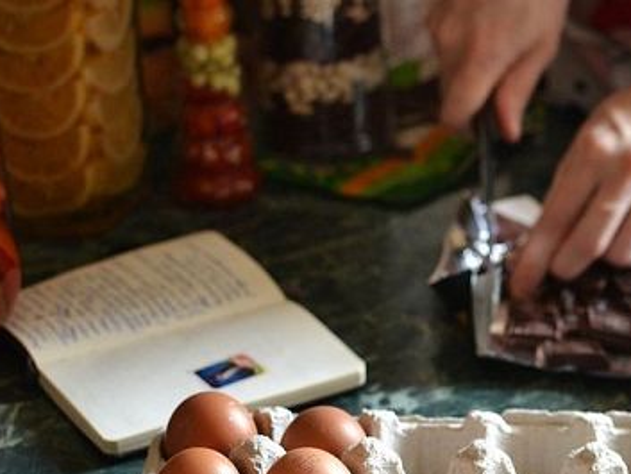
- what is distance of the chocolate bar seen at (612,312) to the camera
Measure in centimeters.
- 126.2 cm
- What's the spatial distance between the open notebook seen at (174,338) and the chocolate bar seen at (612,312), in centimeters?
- 22.3 cm
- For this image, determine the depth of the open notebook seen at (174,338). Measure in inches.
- 49.6 in
